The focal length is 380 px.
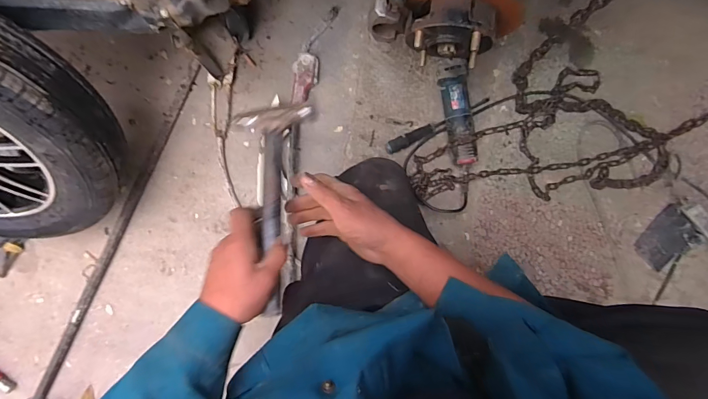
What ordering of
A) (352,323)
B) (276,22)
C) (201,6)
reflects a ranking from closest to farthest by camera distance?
(352,323) < (201,6) < (276,22)

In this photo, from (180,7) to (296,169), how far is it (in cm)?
38.1

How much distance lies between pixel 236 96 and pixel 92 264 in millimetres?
518

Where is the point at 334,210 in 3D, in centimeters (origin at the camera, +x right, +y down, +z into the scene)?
(-2.4, 1.3, 46.1)

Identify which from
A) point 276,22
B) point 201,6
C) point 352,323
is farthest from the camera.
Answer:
point 276,22

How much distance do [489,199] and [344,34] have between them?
0.492 meters

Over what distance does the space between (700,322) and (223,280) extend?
544 mm

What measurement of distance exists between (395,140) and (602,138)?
49.2cm

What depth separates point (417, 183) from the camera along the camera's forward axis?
85.2cm

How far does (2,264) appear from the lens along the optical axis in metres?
0.906

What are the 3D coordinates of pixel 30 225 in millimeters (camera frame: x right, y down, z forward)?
(-648, 52, 767)

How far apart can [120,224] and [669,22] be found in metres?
1.340

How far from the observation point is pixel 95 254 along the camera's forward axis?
900mm

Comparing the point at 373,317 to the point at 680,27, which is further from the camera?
the point at 680,27

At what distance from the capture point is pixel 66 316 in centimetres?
90.9

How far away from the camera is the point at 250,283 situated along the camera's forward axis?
425mm

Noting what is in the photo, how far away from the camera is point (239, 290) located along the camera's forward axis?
1.382 feet

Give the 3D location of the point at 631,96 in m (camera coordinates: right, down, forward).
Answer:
(0.643, -0.238, 0.887)

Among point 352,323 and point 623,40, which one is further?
point 623,40

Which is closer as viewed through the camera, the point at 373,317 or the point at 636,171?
the point at 373,317

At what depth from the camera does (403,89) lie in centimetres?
85.9

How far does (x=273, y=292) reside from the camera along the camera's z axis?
1.524 feet

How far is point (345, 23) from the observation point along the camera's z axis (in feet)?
2.770
